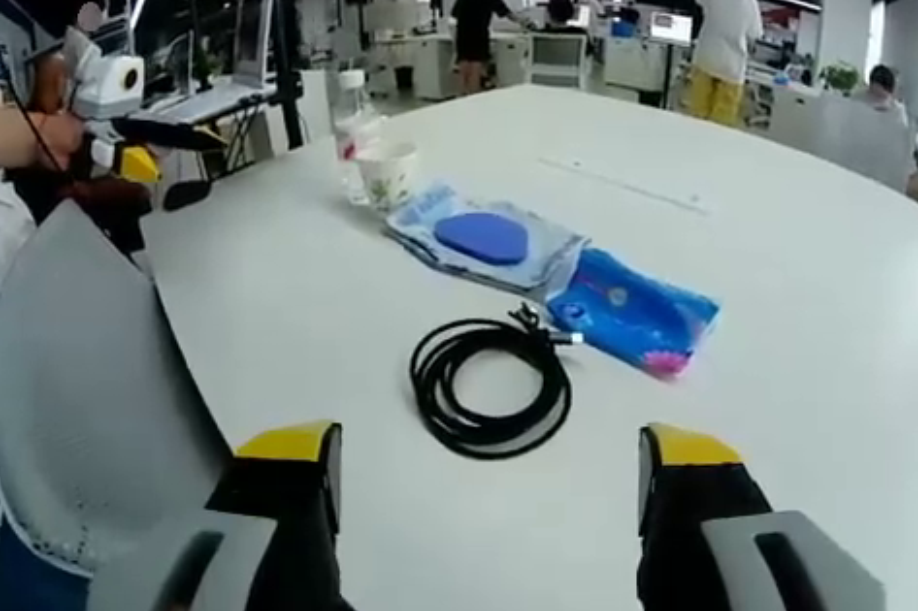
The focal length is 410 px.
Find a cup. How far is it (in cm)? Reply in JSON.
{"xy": [385, 161], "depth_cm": 44.8}
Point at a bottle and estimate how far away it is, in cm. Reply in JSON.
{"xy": [356, 119], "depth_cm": 47.2}
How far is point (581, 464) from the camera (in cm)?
22.9
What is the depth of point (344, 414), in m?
0.263
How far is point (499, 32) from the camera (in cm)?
359.4
